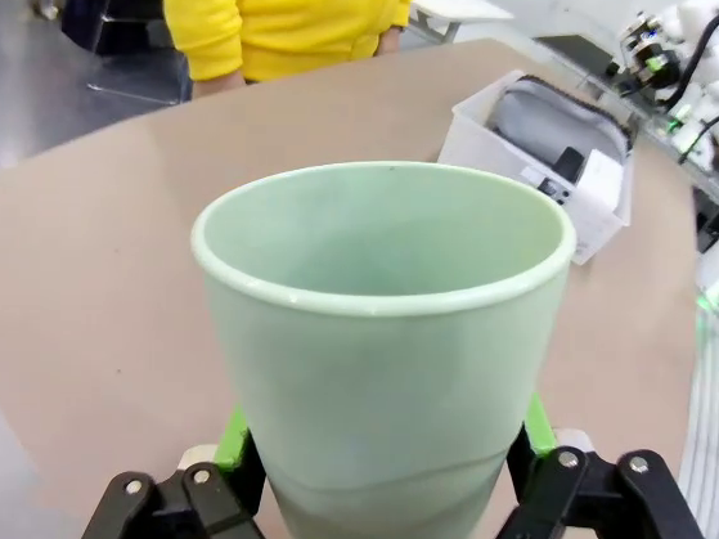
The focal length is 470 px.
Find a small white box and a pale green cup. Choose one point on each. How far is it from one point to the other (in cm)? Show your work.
Small white box: at (472, 146), depth ≈ 45.9 cm
Pale green cup: at (369, 431), depth ≈ 8.1 cm
Gap across the image ≈ 19.0 cm
Depth gap = 45.9 - 8.1 = 37.8 cm
Total distance = √(gap across the image² + depth gap²) = √(19.0² + 37.8²) = 42.3 cm
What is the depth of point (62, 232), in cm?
30.1
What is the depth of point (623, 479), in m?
0.08
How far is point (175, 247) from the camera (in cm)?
32.5
